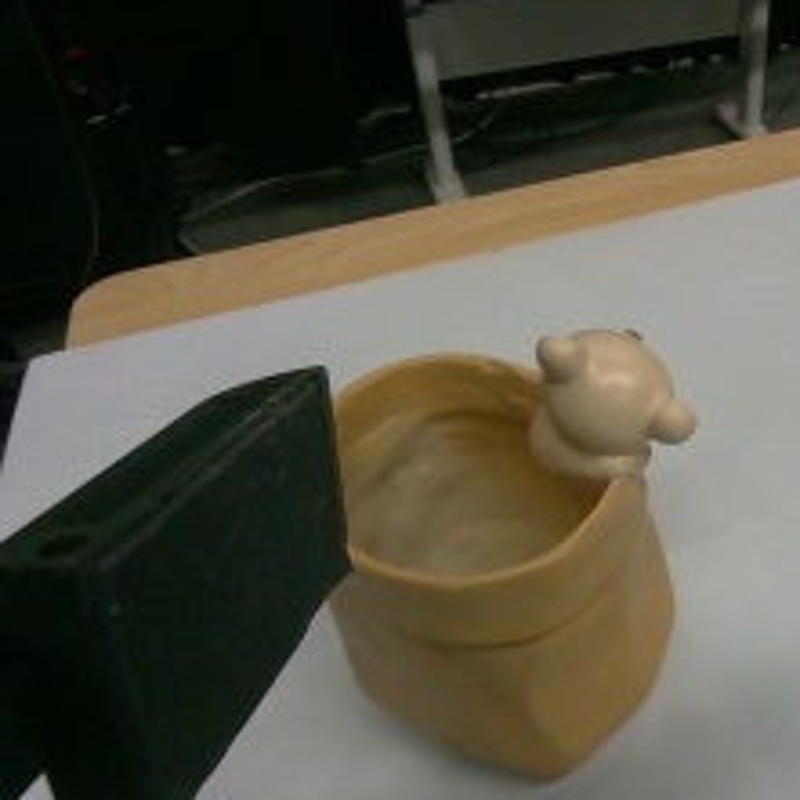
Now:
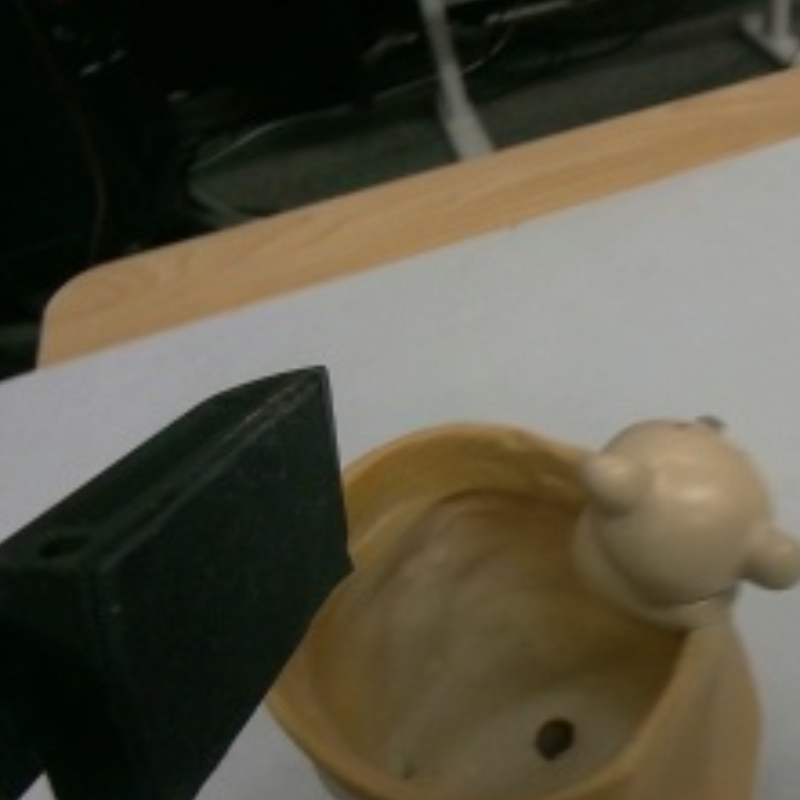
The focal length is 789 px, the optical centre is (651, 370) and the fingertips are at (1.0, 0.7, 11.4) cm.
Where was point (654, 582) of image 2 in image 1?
[584, 433]
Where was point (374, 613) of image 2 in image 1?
[369, 506]
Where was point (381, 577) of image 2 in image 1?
[377, 475]
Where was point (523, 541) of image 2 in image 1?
[493, 464]
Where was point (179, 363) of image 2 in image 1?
[199, 347]
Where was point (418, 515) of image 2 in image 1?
[409, 428]
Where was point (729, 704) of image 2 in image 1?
[644, 572]
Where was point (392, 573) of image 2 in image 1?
[386, 476]
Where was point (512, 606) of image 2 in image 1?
[479, 529]
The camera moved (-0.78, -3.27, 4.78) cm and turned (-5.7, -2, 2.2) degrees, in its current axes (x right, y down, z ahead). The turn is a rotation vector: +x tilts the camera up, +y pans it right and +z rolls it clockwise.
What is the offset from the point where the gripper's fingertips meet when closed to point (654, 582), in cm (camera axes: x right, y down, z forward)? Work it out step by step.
Same point in image 1: (584, 433)
Lens distortion: small
With the camera's turn undone = (584, 433) rotated by (5.7, 2, -2.2) degrees = (613, 356)
Disparity in y = 356 − 582 = -226 px
Pixels from centre = 356 − 370 = -14 px
Depth = (focal length × move down − pixels from centre × move ahead) ÷ disparity = (789 × (-3.27) − (-14) × 4.78) ÷ (-226) = (-2580.03 − (-66.92)) ÷ (-226) = -2513.11 ÷ (-226) = 11.1 cm
Right of the camera = (x − centre x) × depth ÷ focal length = (654 − 651) × 11.1 ÷ 789 = 0.0 cm
Down from the camera = (y − centre y) × depth ÷ focal length = (582 − 370) × 11.1 ÷ 789 = 3.0 cm
Offset = (right, down, depth) − fingertips = (0.0, 3.0, 11.1) − (1.0, 0.7, 11.4) = (-1.0, 2.3, -0.3) cm
Between the fingers? no
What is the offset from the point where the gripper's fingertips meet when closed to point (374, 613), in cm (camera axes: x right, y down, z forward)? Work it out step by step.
Same point in image 1: (369, 506)
Lens distortion: small
With the camera's turn undone = (369, 506) rotated by (5.7, 2, -2.2) degrees = (407, 435)
Disparity in y = 435 − 613 = -178 px
Pixels from centre = 435 − 370 = 65 px
Depth = (focal length × move down − pixels from centre × move ahead) ÷ disparity = (789 × (-3.27) − 65 × 4.78) ÷ (-178) = (-2580.03 − 310.7) ÷ (-178) = -2890.73 ÷ (-178) = 16.2 cm
Right of the camera = (x − centre x) × depth ÷ focal length = (374 − 651) × 16.2 ÷ 789 = -5.7 cm
Down from the camera = (y − centre y) × depth ÷ focal length = (613 − 370) × 16.2 ÷ 789 = 5.0 cm
Offset = (right, down, depth) − fingertips = (-5.7, 5.0, 16.2) − (1.0, 0.7, 11.4) = (-6.7, 4.3, 4.8) cm
Between the fingers? no
